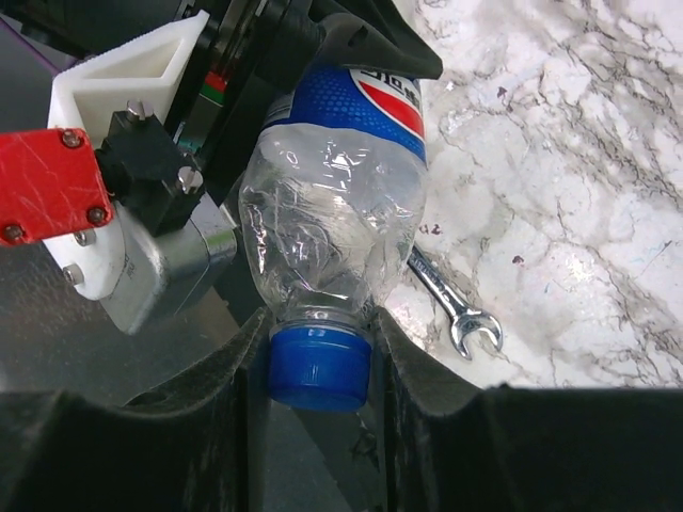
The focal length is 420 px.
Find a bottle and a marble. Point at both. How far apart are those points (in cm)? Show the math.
Bottle: at (333, 189), depth ≈ 13.5 cm
Marble: at (553, 221), depth ≈ 37.4 cm
Offset across the image ≈ 19.2 cm
Depth offset = 37.4 − 13.5 = 23.9 cm
Straight-line distance = √(offset across the image² + depth offset²) = √(19.2² + 23.9²) = 30.7 cm
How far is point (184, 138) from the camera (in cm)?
13.2
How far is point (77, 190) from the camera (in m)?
0.077
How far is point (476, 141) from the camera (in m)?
0.383
